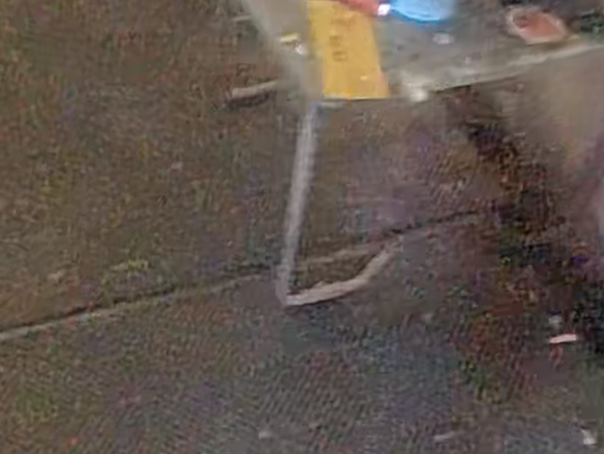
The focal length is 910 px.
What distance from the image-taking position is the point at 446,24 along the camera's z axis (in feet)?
4.463

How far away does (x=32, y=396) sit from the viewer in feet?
5.831

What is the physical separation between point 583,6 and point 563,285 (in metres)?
0.695

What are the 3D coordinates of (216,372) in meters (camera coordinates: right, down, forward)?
(-0.171, 0.293, 1.821)

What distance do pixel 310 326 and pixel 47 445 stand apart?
564 millimetres

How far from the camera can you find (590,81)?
187.3cm

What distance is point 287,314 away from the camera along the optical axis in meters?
1.820

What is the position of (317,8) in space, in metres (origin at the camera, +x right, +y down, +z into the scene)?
(0.023, -0.326, 1.353)

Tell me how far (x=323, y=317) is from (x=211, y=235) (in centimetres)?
29.6

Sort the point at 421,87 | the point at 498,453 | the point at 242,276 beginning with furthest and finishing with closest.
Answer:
the point at 242,276 → the point at 498,453 → the point at 421,87

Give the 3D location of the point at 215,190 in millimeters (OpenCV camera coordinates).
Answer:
(-182, -76, 1901)

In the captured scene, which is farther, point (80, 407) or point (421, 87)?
point (80, 407)

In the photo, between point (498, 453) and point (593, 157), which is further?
point (593, 157)

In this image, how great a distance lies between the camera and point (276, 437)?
176.1 cm

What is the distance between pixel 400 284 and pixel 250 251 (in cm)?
31.6

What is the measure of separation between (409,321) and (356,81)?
61.8cm

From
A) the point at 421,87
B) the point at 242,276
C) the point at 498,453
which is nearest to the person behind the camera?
the point at 421,87

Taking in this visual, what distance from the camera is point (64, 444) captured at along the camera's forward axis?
1762mm

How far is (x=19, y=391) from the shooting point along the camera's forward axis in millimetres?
1769

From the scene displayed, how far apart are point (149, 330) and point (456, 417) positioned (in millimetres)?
638

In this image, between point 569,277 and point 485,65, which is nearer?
point 485,65

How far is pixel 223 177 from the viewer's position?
1899 mm

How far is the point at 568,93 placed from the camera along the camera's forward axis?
1922mm
